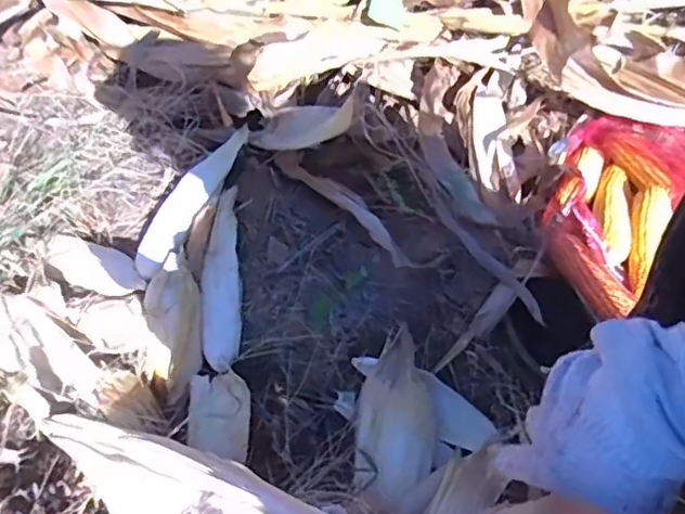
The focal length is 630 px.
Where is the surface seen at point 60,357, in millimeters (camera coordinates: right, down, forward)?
(-351, 125, 789)

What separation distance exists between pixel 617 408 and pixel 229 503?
0.744ft

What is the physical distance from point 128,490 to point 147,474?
0.053 feet

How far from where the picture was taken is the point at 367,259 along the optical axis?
2.955 ft

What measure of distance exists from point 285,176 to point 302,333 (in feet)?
0.926

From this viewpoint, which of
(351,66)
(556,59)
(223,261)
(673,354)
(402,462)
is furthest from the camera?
(351,66)

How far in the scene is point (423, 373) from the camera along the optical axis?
0.797 metres

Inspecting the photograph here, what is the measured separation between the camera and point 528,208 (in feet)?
2.877

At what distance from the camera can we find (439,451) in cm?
78.6

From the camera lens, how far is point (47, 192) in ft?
2.842

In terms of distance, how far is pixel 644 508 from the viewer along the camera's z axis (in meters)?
0.367

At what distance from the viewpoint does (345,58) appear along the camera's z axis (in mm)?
1064

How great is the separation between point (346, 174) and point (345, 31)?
23.6 centimetres

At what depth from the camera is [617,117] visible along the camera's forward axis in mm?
953

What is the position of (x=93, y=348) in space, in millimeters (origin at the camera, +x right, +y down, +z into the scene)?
(-336, 124, 856)

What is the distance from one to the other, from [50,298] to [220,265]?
22.3cm

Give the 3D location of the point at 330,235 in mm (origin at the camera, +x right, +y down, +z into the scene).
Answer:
(-18, -30, 906)

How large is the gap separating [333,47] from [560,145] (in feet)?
1.385

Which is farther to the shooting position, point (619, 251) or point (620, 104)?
point (620, 104)

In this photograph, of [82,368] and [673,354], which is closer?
[673,354]

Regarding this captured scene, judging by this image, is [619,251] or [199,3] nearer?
[619,251]

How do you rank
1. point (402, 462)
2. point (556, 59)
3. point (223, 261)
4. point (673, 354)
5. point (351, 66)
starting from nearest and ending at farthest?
1. point (673, 354)
2. point (402, 462)
3. point (223, 261)
4. point (556, 59)
5. point (351, 66)

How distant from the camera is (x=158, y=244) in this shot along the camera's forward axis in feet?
2.907
